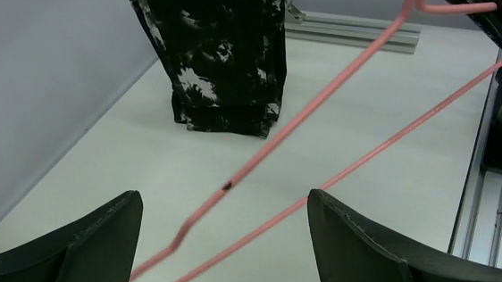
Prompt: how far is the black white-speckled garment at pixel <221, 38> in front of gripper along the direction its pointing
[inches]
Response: about 16.1 in

